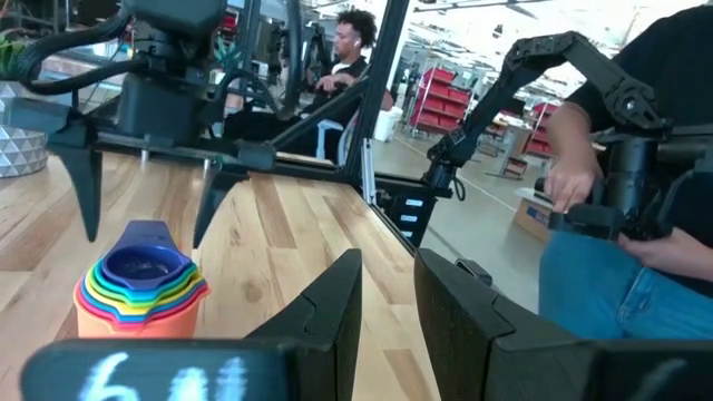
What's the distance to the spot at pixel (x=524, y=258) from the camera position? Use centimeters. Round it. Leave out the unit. 295
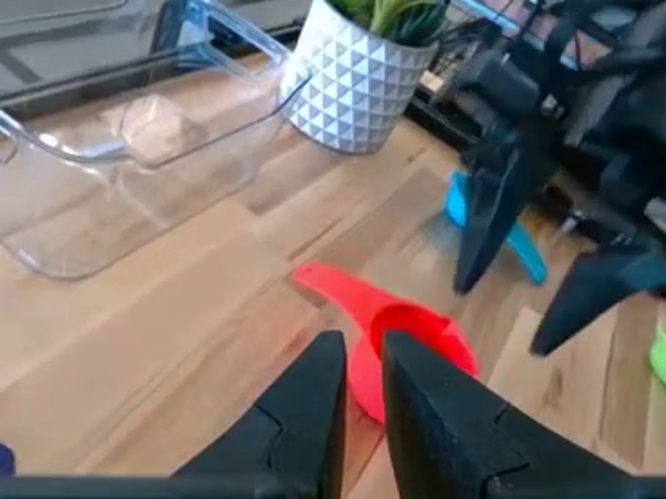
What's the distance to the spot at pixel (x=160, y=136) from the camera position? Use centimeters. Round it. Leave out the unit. 52
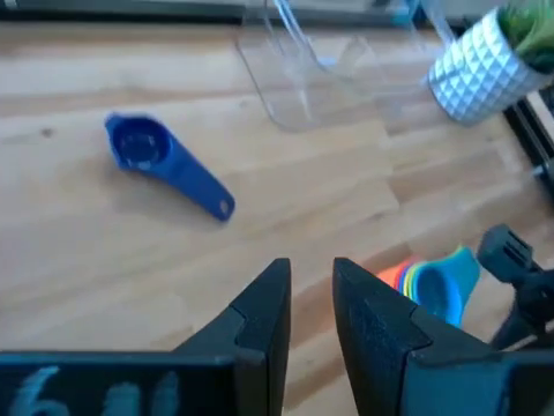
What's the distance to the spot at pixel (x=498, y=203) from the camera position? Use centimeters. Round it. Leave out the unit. 58
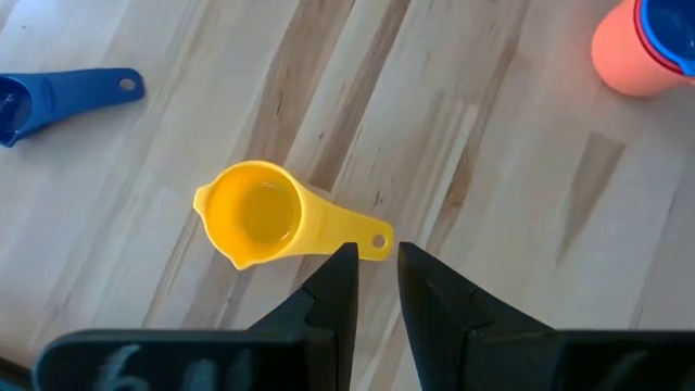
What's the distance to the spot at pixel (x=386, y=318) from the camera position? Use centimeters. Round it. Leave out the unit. 28
